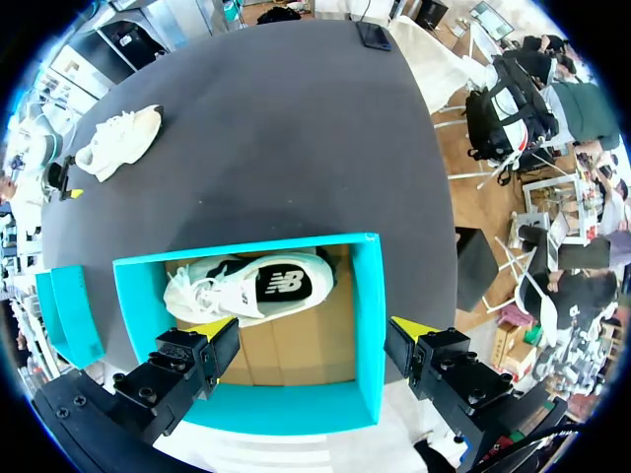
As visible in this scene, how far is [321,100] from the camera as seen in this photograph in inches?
13.80

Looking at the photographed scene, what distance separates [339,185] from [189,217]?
11.17 inches

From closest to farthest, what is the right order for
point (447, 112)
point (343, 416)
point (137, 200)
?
1. point (343, 416)
2. point (137, 200)
3. point (447, 112)

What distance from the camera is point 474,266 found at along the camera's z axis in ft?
2.300

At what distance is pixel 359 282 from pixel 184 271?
26.6 centimetres

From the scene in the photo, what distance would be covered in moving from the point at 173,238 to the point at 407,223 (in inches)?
17.73

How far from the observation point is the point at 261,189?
1.142 ft

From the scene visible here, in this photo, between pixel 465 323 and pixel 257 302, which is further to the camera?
pixel 465 323

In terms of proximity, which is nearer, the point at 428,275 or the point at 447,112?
the point at 428,275

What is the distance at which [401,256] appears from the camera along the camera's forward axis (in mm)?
359

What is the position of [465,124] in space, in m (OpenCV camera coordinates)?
(1.231, -0.946, 1.153)

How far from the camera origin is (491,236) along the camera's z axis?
1172mm

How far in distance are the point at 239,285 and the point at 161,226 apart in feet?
0.840

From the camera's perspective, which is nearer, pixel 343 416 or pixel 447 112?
pixel 343 416

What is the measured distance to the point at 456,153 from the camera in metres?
1.152

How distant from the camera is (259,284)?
0.994ft

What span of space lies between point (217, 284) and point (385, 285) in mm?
282

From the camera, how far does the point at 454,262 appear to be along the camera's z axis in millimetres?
365

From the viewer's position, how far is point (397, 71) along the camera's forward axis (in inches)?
14.04

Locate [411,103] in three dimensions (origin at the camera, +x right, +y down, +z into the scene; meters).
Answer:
(0.221, -0.311, 0.358)

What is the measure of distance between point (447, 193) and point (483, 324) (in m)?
1.605

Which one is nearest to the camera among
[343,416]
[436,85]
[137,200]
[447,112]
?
[343,416]

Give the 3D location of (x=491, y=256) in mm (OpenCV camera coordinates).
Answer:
(798, 69, 684)
